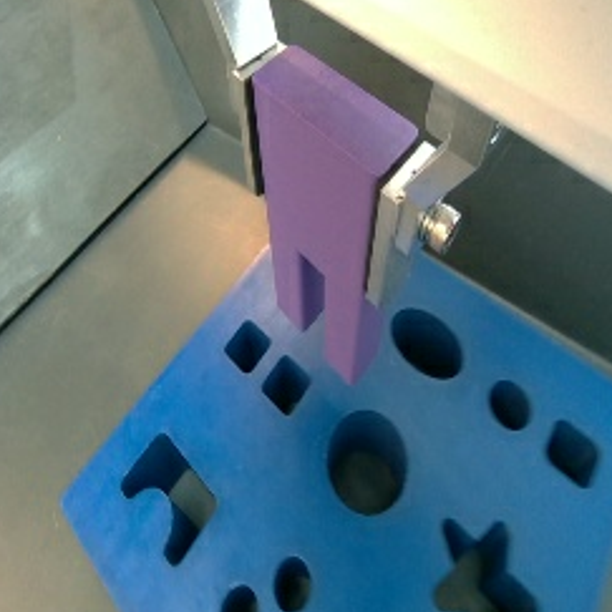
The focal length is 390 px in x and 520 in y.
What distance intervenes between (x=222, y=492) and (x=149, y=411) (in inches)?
2.37

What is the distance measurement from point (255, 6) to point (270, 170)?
1.55 inches

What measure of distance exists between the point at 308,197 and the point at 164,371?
0.493 feet

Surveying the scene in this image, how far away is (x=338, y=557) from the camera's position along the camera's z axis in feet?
0.617

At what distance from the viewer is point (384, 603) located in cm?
17.9

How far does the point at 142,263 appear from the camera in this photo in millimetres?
349

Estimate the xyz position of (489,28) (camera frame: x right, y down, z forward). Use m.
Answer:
(0.031, -0.035, 0.065)

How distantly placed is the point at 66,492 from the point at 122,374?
96mm

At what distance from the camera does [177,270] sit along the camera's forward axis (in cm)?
34.1

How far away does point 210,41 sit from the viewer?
376 mm

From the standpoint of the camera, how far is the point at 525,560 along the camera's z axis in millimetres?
182

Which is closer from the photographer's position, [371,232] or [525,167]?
[371,232]

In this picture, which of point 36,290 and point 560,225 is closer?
point 560,225

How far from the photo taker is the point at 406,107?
285 millimetres

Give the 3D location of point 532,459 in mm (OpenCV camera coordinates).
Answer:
(116, 59, 201)

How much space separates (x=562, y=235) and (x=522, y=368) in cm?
8.2

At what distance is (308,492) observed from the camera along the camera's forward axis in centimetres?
20.3

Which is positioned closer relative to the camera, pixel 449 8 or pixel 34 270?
pixel 449 8

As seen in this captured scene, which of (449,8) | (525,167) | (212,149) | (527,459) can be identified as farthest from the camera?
(212,149)

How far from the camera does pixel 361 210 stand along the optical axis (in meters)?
0.117

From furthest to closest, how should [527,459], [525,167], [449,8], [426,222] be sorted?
1. [525,167]
2. [527,459]
3. [426,222]
4. [449,8]

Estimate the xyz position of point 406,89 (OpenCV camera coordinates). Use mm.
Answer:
(72, -116, 279)

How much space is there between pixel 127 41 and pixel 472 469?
0.420 metres
